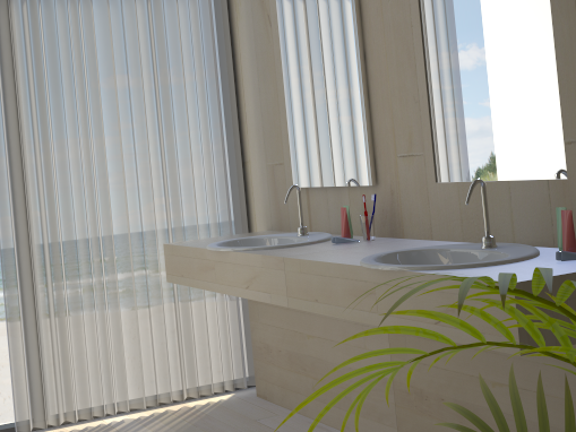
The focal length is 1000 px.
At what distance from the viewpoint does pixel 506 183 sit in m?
3.24

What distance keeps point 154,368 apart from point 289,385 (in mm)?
636

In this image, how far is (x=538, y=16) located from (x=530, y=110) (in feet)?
0.95

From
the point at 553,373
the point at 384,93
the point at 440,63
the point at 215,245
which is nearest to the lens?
the point at 553,373

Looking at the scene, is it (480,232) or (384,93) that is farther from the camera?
(384,93)

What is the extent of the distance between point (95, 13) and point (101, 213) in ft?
3.03

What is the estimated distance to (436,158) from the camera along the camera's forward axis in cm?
357

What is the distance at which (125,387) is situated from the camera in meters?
4.58

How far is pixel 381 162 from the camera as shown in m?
3.87

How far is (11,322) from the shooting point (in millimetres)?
4367

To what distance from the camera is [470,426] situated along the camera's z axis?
335 cm

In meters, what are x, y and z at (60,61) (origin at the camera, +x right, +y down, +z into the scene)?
(-1.02, -0.69, 4.41)

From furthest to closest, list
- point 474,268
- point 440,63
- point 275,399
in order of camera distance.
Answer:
1. point 275,399
2. point 440,63
3. point 474,268

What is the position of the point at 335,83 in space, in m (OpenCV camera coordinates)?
(0.19, -0.54, 4.06)

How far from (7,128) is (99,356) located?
3.62ft

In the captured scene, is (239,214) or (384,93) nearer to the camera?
(384,93)

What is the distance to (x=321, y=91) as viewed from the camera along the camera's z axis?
4168 millimetres

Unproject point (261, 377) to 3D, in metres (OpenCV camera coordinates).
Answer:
(-0.12, 0.75, 4.74)

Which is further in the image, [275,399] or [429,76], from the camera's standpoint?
[275,399]

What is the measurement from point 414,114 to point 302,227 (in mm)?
788

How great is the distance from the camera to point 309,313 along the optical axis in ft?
13.9

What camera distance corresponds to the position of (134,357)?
182 inches

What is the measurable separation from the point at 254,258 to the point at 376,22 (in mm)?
1009
